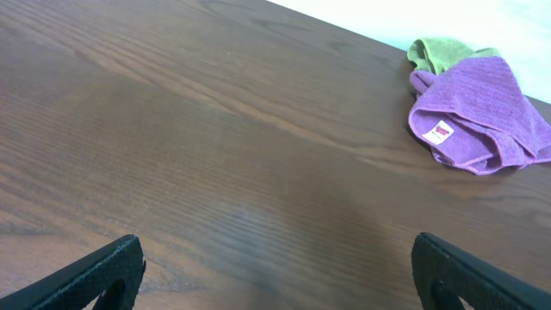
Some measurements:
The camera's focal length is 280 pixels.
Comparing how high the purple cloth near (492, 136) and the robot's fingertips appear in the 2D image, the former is higher.
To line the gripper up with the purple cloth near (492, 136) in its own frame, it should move 265 mm right and 49 mm down.
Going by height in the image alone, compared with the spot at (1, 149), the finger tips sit lower.
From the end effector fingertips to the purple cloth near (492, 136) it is 364 mm.
